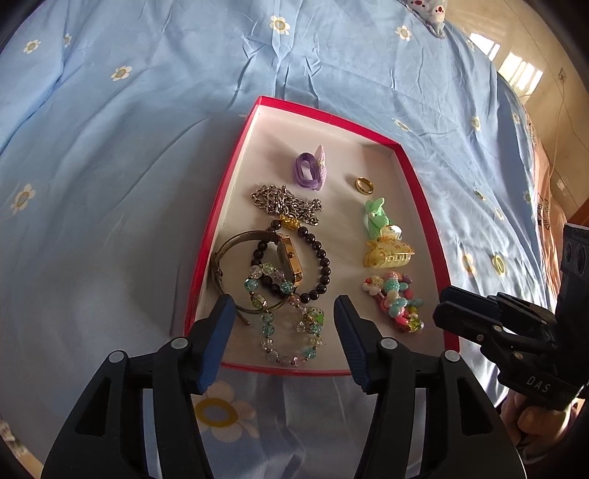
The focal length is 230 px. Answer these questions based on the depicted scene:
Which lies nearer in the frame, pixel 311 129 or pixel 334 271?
pixel 334 271

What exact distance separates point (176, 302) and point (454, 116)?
2.352ft

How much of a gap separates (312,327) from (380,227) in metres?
0.11

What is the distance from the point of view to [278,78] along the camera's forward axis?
0.35 m

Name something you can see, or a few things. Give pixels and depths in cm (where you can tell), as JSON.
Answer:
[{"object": "watch", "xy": [291, 262], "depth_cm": 14.6}, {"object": "red tray", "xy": [423, 206], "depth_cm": 22.5}, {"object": "bed", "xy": [110, 147], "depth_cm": 19.0}, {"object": "pastel bead bracelet", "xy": [291, 332]}]

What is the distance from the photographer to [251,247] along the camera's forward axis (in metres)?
0.17

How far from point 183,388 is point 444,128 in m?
0.66

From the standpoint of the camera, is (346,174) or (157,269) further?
(346,174)

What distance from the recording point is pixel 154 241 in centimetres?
14.2

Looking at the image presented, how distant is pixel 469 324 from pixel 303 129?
0.902ft

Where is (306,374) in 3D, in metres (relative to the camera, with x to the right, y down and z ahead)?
(0.013, 0.074, 0.112)

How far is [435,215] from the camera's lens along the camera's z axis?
10.37 inches

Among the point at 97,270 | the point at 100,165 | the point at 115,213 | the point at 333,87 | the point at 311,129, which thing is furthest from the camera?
the point at 333,87

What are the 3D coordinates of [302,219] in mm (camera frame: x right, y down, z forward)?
(16, -20, 196)

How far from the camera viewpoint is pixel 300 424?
11.1 cm

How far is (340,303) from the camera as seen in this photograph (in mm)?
110

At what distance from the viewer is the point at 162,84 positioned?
28.1 centimetres

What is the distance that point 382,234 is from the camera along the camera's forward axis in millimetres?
183
